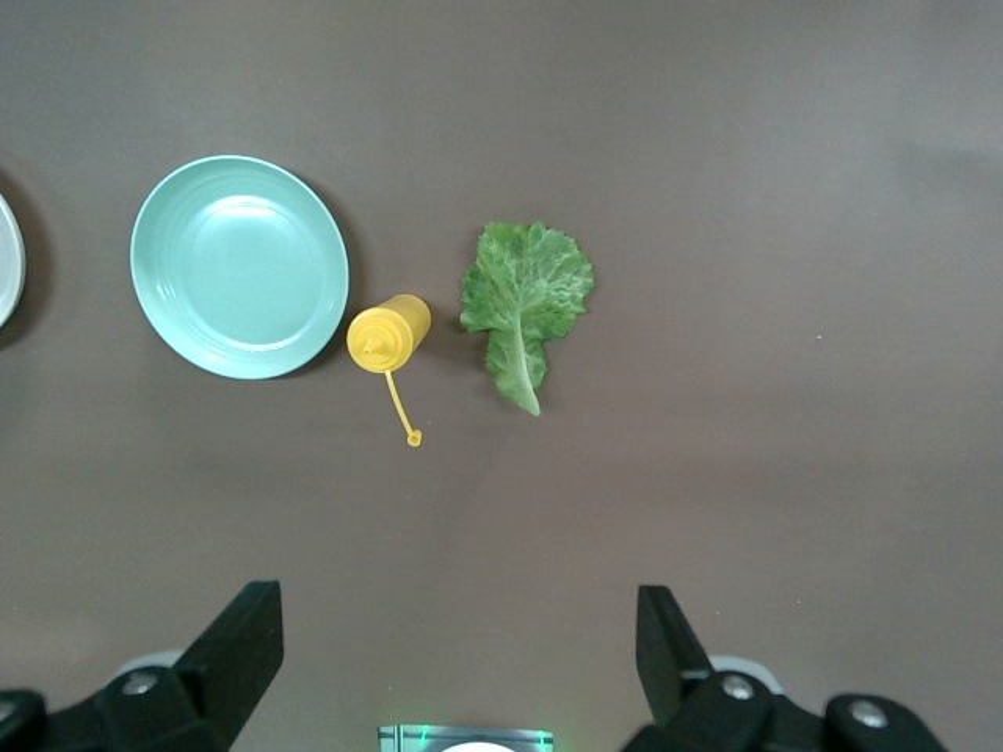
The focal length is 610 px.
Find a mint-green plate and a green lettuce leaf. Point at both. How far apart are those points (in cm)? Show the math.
Mint-green plate: at (238, 246), depth ≈ 55.7 cm
Green lettuce leaf: at (527, 282), depth ≈ 54.8 cm
Difference across the image ≈ 26.8 cm
Depth difference = 55.7 − 54.8 = 0.9 cm
Distance = √(difference across the image² + depth difference²) = √(26.8² + 0.9²) = 26.8 cm
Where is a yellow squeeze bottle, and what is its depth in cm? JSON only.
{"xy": [387, 332], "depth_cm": 42.5}
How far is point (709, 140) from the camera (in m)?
0.530
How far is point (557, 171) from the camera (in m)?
0.540
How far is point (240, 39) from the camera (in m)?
0.521
